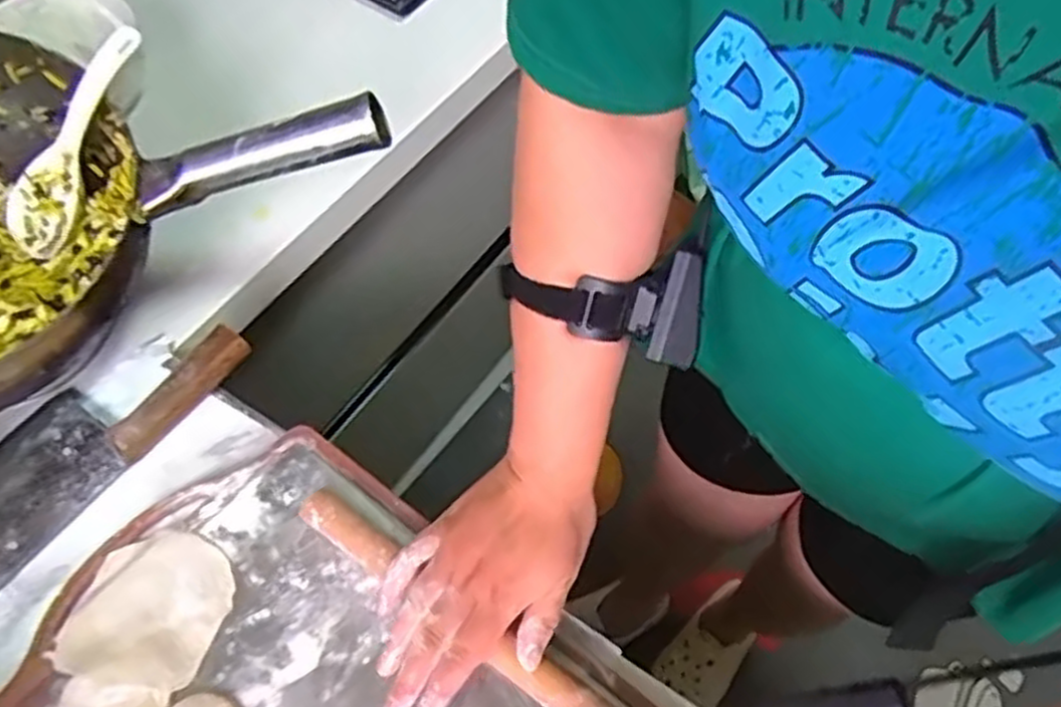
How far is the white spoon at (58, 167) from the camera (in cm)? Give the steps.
Edge pixels: (123, 25), (40, 261)
Actual span parallel to the image plane ~ 18.9 cm
Span in pixels = sqrt((123 - 40)**2 + (261 - 25)**2) = 250 px
Focal length ~ 770 px
Depth = focal length * actual span / span in pixels = 770 * 18.9 / 250 = 58.2 cm
